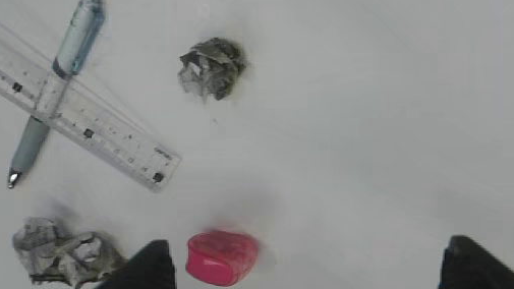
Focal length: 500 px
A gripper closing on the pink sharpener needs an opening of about 42 millimetres.
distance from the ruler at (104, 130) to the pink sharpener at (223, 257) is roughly 112 millimetres
